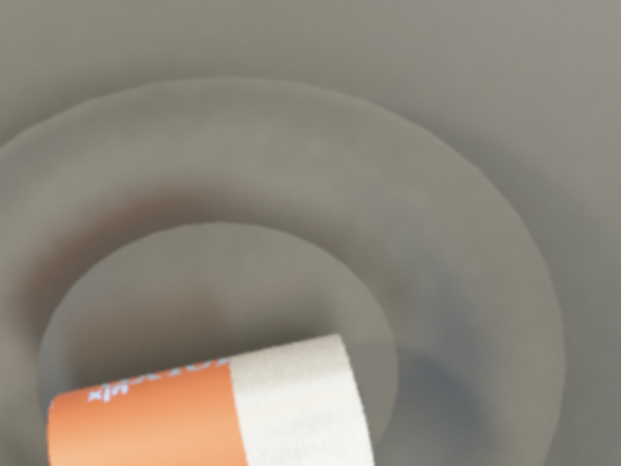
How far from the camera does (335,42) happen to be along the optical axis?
0.17 meters

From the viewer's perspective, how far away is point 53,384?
0.19 meters

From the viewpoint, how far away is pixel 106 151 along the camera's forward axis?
0.520 ft

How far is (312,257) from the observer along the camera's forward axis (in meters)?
0.18

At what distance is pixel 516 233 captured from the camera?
6.86 inches

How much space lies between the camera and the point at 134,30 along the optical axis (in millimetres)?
164

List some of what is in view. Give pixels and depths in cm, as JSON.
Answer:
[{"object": "battery", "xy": [210, 443], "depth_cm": 16.2}, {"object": "plate", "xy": [200, 275], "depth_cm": 18.1}]

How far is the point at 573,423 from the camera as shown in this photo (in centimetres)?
21.4

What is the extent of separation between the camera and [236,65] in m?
0.17
